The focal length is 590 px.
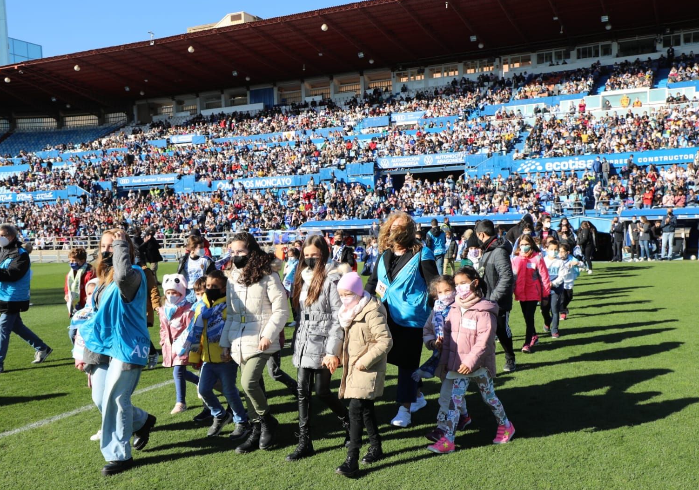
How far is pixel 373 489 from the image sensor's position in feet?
12.5

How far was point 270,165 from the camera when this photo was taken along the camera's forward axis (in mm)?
39029

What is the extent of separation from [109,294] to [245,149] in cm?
3934

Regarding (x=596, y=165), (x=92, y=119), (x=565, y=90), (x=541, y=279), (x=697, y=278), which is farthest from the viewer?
(x=92, y=119)

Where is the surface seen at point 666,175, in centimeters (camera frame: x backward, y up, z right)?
(-2551, 298, 1362)

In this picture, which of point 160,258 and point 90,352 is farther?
point 160,258

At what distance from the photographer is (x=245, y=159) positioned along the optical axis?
40.7 metres

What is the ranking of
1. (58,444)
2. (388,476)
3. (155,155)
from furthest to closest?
1. (155,155)
2. (58,444)
3. (388,476)

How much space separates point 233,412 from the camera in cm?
483

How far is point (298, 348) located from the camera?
14.4 feet

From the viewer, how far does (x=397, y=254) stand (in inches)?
194

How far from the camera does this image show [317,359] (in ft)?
14.1

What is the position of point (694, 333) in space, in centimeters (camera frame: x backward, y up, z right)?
(-826, -123, 481)

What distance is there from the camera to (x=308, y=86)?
5144 centimetres

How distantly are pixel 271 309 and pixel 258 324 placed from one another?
0.47ft

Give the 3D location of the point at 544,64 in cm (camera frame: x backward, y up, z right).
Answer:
(-4249, 1292, 1397)

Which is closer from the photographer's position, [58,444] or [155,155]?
[58,444]

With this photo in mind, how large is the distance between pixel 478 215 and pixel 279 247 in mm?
10358

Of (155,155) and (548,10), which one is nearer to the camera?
(548,10)

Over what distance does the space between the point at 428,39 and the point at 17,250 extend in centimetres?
3905

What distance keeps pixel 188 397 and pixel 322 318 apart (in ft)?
8.23

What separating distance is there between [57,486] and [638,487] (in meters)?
3.81

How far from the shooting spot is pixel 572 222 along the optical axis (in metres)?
23.2
